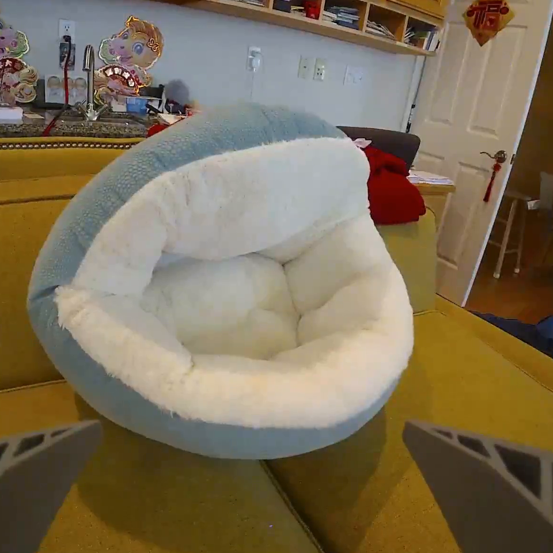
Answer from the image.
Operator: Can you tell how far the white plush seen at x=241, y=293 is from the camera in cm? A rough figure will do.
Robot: 64cm
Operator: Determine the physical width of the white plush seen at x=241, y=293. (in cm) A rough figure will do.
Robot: 24cm
